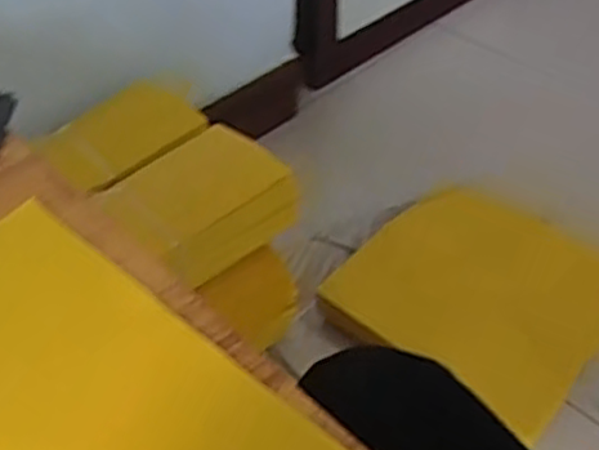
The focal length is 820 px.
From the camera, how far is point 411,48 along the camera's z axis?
154.0cm

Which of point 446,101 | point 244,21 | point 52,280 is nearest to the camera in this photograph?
point 52,280

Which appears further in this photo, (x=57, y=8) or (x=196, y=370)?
(x=57, y=8)

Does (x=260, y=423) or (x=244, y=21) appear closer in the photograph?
(x=260, y=423)

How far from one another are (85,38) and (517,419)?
895mm

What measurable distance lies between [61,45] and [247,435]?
106.5cm

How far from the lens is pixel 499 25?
1.584 m

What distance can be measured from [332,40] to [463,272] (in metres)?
0.546

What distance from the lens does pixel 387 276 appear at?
3.438 feet

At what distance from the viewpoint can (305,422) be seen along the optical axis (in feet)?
1.513

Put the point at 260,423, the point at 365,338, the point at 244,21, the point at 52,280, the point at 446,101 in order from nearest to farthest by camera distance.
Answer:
the point at 260,423
the point at 52,280
the point at 365,338
the point at 244,21
the point at 446,101

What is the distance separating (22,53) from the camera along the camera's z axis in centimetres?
137.0

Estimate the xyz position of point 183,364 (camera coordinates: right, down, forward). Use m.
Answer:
(-0.069, 0.083, 0.487)

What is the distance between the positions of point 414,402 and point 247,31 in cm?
89.6

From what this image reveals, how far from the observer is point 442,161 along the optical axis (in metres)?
1.613

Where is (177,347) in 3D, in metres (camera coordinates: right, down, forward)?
(-0.074, 0.074, 0.494)

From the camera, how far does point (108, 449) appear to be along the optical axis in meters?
0.448

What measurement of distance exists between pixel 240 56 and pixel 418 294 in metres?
0.519

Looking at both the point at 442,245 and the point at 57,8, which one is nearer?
the point at 442,245

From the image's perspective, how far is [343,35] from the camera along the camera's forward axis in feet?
4.673

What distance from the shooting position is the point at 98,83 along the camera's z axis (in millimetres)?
1408

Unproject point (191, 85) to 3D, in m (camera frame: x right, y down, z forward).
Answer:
(-0.182, -0.234, 1.368)

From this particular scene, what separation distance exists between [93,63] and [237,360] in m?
1.011
